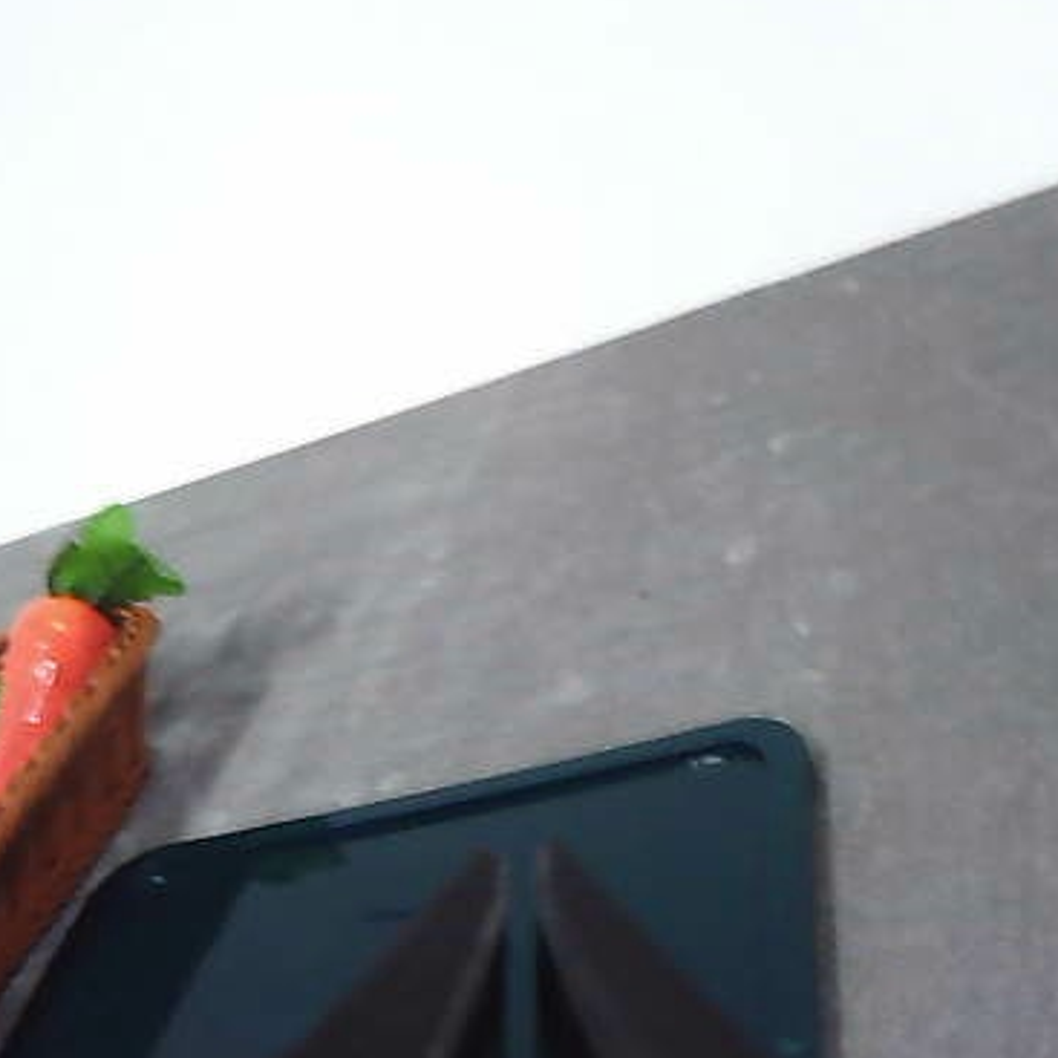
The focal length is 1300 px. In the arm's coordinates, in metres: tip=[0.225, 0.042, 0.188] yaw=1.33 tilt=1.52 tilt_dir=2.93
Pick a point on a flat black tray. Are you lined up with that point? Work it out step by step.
Flat black tray: pixel (312, 958)
Spot straight below the gripper: below the picture
Error right in the picture ~ -0.142 m
Error up in the picture ~ 0.219 m
Picture right, in the arm's axes = (cos(yaw), sin(yaw)) = (cos(1.33), sin(1.33)) = (0.238, 0.971)
Picture up, in the arm's axes = (-sin(yaw), cos(yaw)) = (-0.971, 0.238)
Move = error right * picture right + error up * picture up = -0.142 * (0.238, 0.971) + 0.219 * (-0.971, 0.238) = (-0.246, -0.086) m
New position = tip + move = (0.225, 0.042) + (-0.246, -0.086) = (-0.021, -0.044) m
Length of the move = sqrt((-0.246)**2 + (-0.086)**2) = 0.261 m
Lined up (within 0.02 m)? 0.261 >= 0.02, so no
